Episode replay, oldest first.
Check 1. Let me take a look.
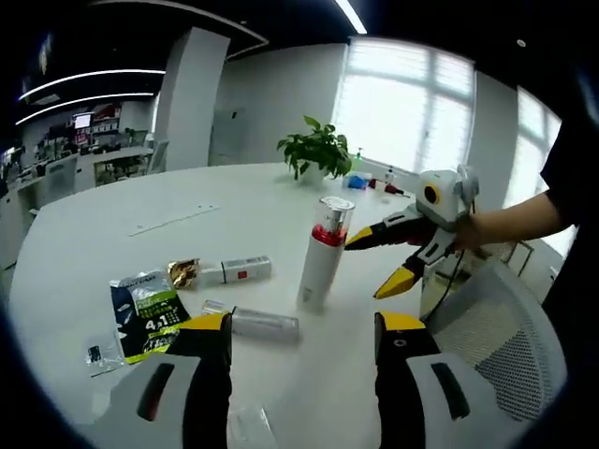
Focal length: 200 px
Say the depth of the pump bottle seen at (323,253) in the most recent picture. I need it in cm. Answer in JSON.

{"result_cm": 23.6}

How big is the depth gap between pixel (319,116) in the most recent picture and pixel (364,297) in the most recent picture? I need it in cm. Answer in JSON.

{"result_cm": 209.2}

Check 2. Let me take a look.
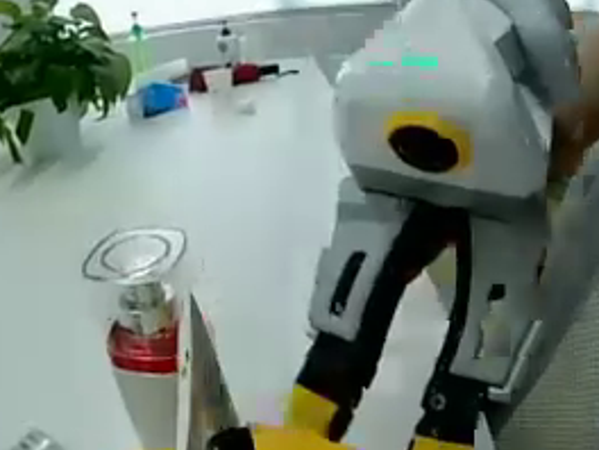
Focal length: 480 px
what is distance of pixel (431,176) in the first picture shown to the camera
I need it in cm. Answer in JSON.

{"result_cm": 20.5}

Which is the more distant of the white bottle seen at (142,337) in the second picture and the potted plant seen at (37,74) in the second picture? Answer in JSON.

{"result": "potted plant"}

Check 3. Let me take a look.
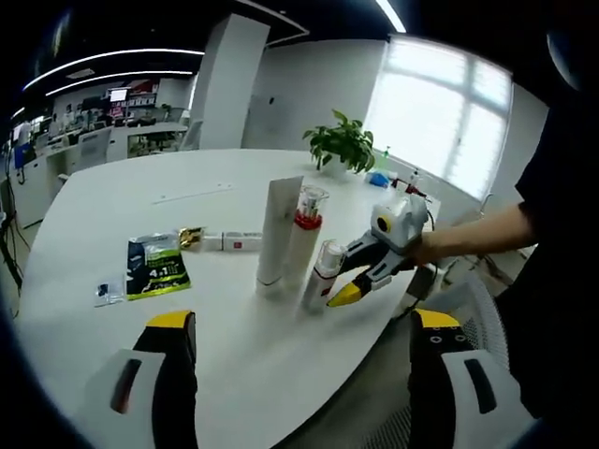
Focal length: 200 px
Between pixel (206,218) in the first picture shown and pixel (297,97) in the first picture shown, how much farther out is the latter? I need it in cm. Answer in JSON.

{"result_cm": 200.3}

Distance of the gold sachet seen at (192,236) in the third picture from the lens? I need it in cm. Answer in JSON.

{"result_cm": 35.6}

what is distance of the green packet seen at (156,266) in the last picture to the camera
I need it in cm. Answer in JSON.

{"result_cm": 26.8}

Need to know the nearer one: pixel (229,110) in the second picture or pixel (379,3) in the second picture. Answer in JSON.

{"result": "pixel (229,110) in the second picture"}

